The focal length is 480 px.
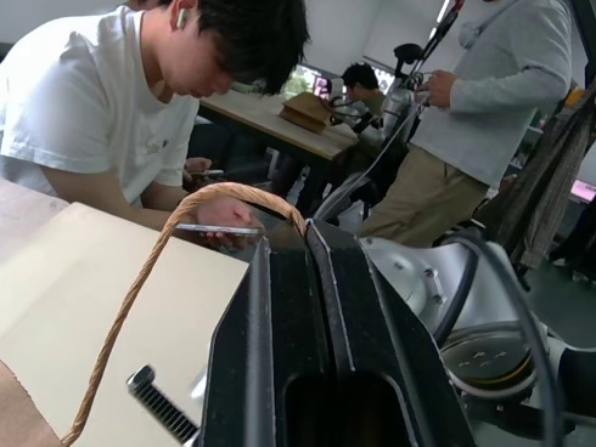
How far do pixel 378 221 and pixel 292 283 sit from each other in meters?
1.458

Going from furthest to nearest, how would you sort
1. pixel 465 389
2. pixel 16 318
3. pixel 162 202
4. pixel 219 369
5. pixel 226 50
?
pixel 162 202, pixel 226 50, pixel 16 318, pixel 465 389, pixel 219 369

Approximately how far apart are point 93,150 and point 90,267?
0.292 metres

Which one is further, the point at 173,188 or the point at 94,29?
the point at 173,188

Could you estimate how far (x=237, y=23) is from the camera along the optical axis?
0.655 meters

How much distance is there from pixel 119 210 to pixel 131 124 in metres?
0.156

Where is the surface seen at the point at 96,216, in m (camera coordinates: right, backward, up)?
(-0.256, -0.594, 0.008)

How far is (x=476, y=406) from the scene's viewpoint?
286 millimetres

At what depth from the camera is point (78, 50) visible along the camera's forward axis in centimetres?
68.7

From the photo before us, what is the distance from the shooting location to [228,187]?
11.8 cm

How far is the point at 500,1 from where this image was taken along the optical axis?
1.426 meters

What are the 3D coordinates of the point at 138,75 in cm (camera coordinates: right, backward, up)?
(-26.5, -77.4, 24.6)

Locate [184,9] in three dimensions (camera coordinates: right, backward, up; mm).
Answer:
(-167, -689, 317)

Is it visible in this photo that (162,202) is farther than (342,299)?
Yes

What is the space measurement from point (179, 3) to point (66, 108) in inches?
8.99

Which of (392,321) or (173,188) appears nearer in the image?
(392,321)

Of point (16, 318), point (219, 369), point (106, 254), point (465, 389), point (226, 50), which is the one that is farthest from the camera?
point (226, 50)

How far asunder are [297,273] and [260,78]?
26.41 inches

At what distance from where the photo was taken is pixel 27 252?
0.471 meters

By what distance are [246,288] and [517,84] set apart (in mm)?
1351

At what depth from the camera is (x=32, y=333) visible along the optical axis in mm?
377

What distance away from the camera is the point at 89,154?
70.5 cm

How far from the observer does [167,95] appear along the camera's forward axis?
87.1 centimetres
